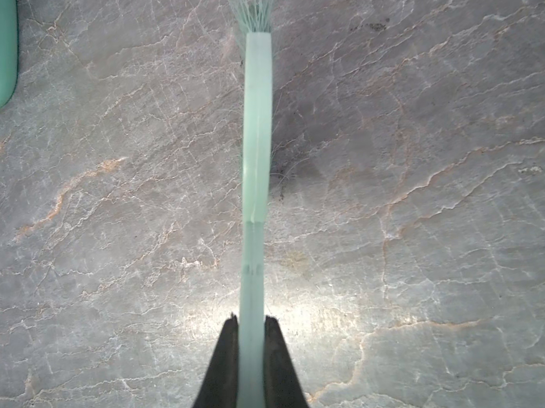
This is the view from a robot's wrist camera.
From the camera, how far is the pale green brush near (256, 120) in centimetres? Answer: 8.8cm.
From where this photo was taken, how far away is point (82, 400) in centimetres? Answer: 28.0cm.
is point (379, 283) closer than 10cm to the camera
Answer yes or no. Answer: No.
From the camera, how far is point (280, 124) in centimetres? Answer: 21.9cm.
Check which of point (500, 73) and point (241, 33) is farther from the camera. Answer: Point (241, 33).
